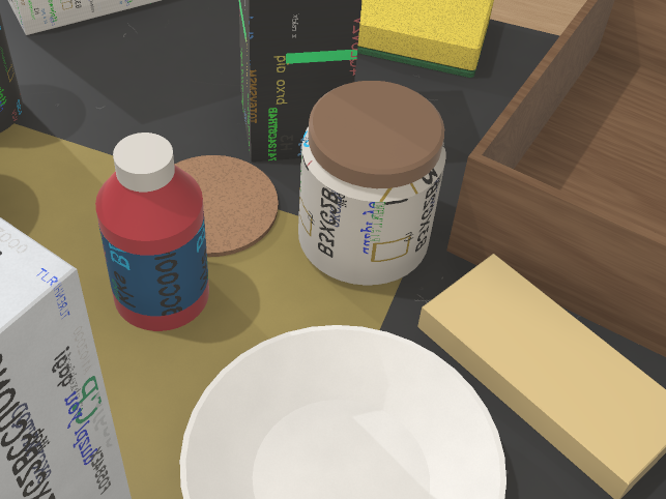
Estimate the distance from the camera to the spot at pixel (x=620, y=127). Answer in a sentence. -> The spot at pixel (x=620, y=127) sits about 69.6 cm away.
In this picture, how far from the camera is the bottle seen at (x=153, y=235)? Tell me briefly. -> Roughly 50.2 cm.
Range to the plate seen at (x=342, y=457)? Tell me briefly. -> 51.5 cm, roughly.
